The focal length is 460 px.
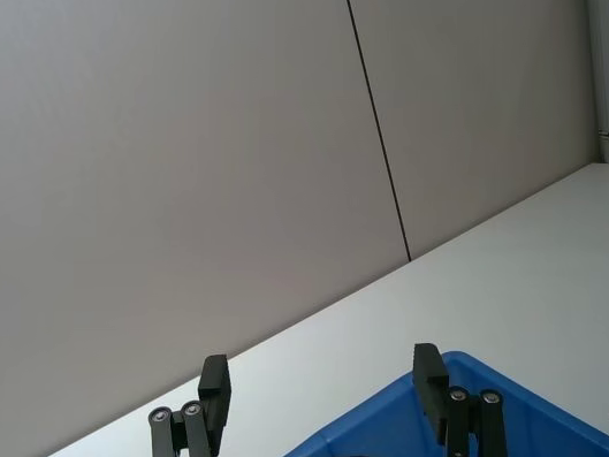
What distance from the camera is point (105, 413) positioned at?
48.8 centimetres

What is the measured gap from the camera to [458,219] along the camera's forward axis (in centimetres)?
68.6

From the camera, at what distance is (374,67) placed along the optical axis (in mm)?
572

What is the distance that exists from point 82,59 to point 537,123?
0.65 meters

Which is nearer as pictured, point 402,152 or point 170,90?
point 170,90

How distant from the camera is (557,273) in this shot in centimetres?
53.2

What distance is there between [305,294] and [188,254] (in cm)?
16.3

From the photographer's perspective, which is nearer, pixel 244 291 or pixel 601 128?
pixel 244 291

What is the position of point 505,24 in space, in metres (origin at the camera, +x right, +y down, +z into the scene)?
(0.291, -0.294, 0.644)

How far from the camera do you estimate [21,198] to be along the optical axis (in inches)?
16.31

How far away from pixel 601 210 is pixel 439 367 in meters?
0.61

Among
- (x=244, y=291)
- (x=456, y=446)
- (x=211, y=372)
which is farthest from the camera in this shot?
(x=244, y=291)

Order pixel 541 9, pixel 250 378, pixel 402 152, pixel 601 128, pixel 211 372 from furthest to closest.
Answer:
pixel 601 128
pixel 541 9
pixel 402 152
pixel 250 378
pixel 211 372

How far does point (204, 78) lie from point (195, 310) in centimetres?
25.6

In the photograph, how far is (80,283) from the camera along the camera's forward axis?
1.478 ft

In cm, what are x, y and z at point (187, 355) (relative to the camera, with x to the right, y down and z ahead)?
(-13.4, 14.5, 52.1)

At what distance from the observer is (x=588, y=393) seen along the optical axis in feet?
1.20

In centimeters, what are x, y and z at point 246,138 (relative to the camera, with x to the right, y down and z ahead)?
(-6.5, -10.2, 51.1)

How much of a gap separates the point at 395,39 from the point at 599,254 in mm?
363

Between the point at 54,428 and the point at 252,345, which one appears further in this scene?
the point at 252,345

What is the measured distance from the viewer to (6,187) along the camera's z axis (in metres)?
0.41

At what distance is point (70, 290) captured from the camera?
44.7 centimetres

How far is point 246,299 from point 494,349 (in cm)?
27.4
